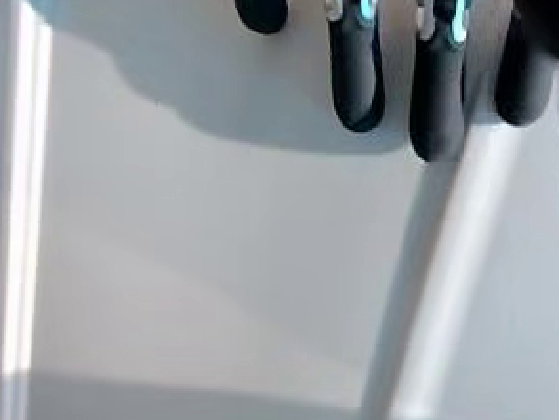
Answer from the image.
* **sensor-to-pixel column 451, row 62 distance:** 12.4 cm.
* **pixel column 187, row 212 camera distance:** 16.5 cm.
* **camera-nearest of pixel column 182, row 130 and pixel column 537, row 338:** Pixel column 537, row 338.
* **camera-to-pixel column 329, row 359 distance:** 15.6 cm.
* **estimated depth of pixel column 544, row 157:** 12.3 cm.
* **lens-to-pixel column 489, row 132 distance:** 12.8 cm.
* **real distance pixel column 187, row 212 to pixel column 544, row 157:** 9.2 cm.
